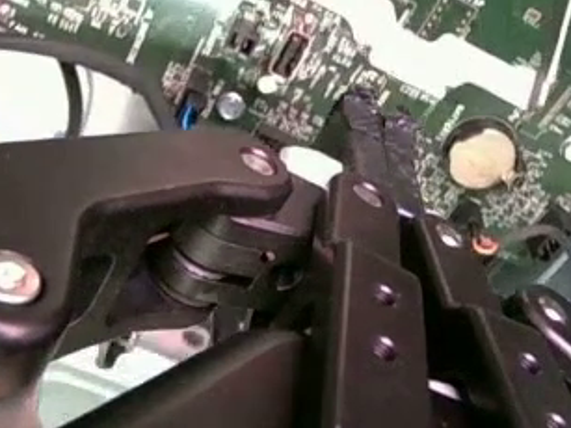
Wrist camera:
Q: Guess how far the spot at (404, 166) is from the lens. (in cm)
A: 14.5 cm
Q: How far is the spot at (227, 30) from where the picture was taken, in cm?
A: 20.0 cm
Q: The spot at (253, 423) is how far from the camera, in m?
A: 0.074 m
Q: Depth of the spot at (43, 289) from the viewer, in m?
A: 0.073 m
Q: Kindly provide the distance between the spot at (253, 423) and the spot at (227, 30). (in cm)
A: 14.5 cm
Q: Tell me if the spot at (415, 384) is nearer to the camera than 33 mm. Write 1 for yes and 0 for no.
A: 0
